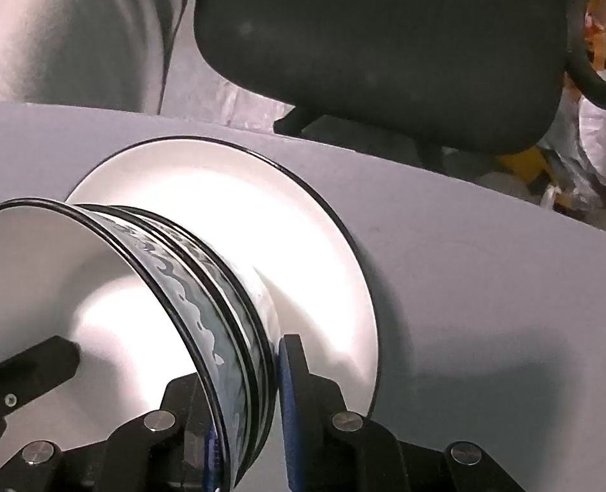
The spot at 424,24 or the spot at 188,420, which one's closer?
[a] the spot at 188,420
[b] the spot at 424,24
[a] the spot at 188,420
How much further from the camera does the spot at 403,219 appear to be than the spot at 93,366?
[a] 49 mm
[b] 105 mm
[a] 49 mm
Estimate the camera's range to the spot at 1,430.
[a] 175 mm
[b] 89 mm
[b] 89 mm
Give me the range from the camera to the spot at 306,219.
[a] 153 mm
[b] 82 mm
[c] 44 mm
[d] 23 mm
[a] 153 mm
